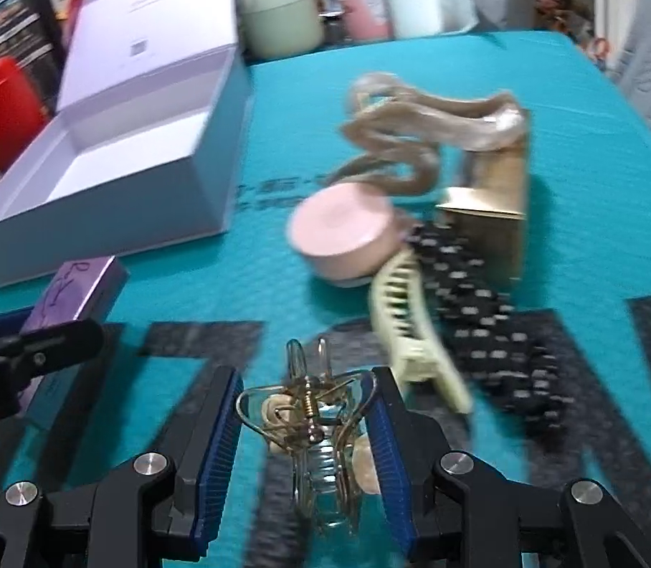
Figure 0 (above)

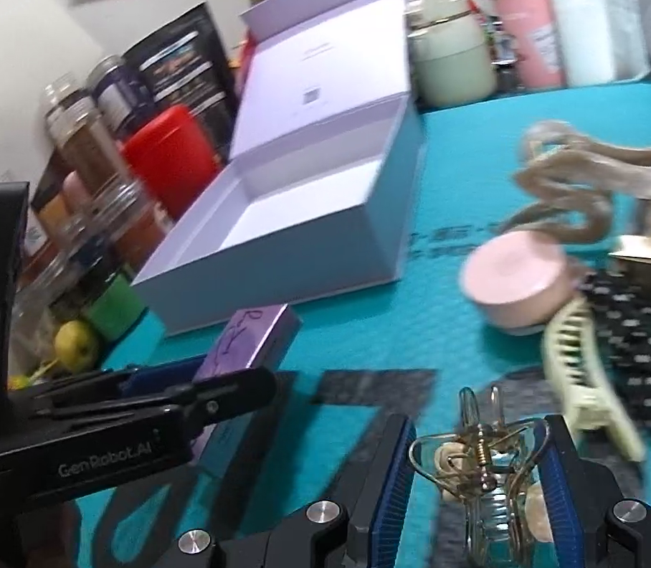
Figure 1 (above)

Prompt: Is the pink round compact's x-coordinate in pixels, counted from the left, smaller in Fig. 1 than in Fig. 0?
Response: no

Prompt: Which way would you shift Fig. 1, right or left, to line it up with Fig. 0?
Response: left

